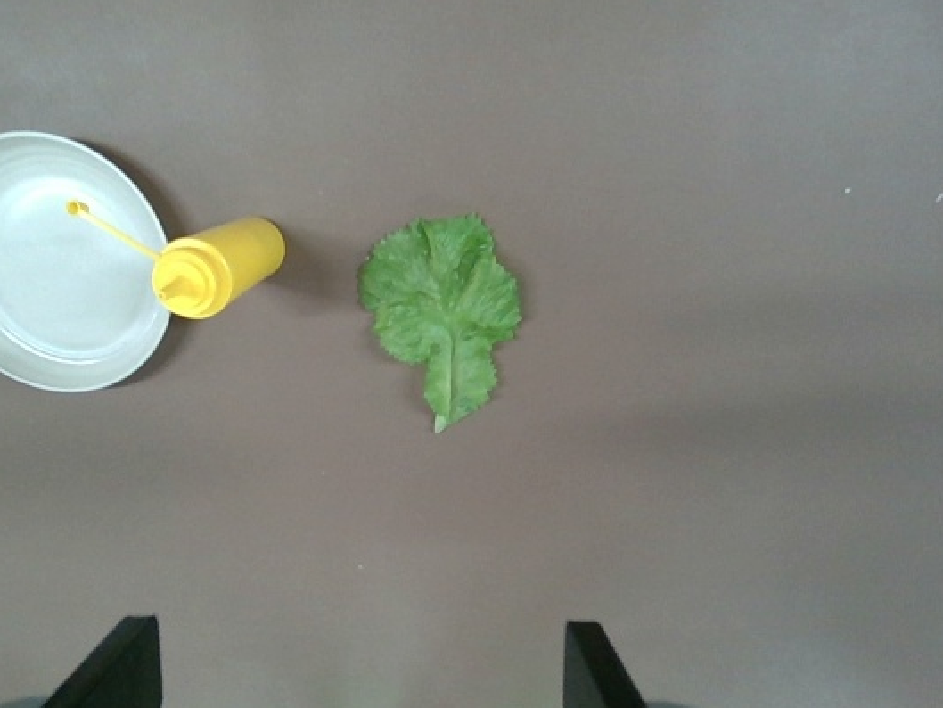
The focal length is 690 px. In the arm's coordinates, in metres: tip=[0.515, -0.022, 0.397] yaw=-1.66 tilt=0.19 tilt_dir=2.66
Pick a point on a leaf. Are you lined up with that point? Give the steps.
Leaf: pixel (435, 286)
Going straight down, the gripper lands at: (430, 323)
Gap right in the picture ~ 0.003 m
Gap up in the picture ~ 0.028 m
Picture right, in the arm's axes = (cos(yaw), sin(yaw)) = (cos(-1.66), sin(-1.66)) = (-0.089, -0.996)
Picture up, in the arm's axes = (-sin(yaw), cos(yaw)) = (0.996, -0.089)
Move = gap right * picture right + gap up * picture up = 0.003 * (-0.089, -0.996) + 0.028 * (0.996, -0.089) = (0.028, -0.005) m
Goal = tip + move = (0.515, -0.022) + (0.028, -0.005) = (0.543, -0.027) m
Distance to move = sqrt(0.028**2 + (-0.005)**2) = 0.028 m
Lined up (within 0.02 m)? 0.028 >= 0.02, so no
